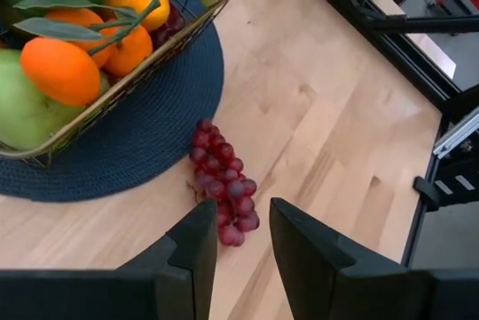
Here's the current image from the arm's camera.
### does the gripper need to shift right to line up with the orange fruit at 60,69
No.

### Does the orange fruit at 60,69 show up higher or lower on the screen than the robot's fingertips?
The orange fruit at 60,69 is higher in the image.

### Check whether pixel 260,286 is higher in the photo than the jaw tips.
No.

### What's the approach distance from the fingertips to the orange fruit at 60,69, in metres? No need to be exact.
That'd be 0.07 metres.

